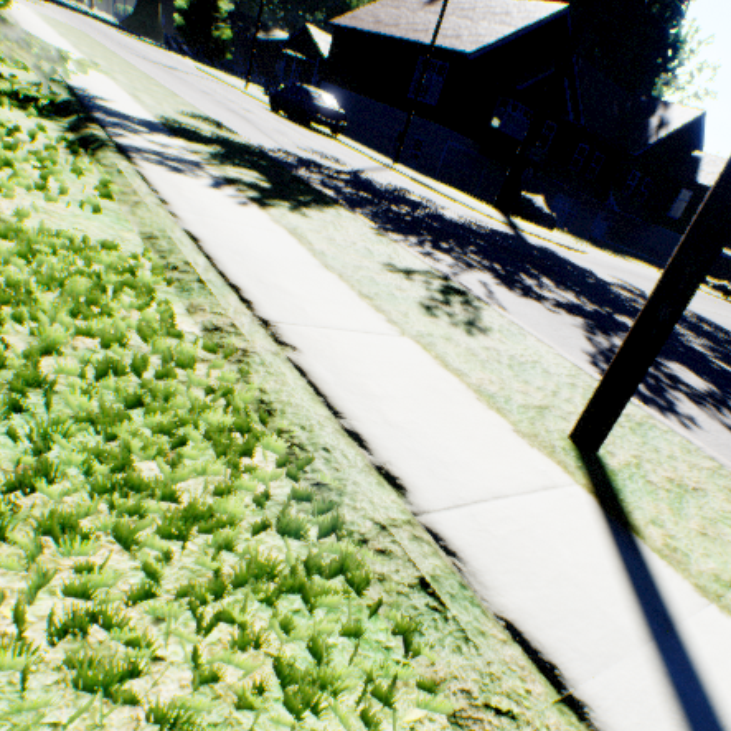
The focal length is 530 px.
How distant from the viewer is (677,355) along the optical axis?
25.7 feet

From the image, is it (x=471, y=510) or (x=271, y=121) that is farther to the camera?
(x=271, y=121)

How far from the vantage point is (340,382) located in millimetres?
2985

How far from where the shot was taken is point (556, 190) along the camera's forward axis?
36.4m

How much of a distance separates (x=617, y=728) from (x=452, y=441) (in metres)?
1.54

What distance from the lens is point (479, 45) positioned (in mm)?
28665

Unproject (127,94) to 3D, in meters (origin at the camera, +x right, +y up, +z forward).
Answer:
(-4.54, 5.19, 11.61)

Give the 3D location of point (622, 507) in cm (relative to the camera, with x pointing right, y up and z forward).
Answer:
(140, -77, 266)

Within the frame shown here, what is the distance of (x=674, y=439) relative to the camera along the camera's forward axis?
393cm

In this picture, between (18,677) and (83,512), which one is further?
(83,512)

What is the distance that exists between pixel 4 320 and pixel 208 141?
808cm

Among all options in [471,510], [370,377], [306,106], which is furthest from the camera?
[306,106]

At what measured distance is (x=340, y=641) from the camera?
5.13 feet

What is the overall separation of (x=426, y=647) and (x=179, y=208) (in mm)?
4630

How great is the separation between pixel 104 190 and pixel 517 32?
30.4m

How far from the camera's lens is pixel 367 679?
1441 mm

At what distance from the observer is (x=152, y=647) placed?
1401 millimetres

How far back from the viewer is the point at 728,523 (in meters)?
2.88

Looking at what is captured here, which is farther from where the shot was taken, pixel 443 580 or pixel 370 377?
pixel 370 377

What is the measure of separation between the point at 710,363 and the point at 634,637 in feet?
26.4

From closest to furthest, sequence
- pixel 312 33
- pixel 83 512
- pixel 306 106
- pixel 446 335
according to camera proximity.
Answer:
1. pixel 83 512
2. pixel 446 335
3. pixel 306 106
4. pixel 312 33

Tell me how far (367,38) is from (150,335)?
39.4m

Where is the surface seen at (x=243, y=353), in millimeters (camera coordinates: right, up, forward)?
(-644, 44, 2985)
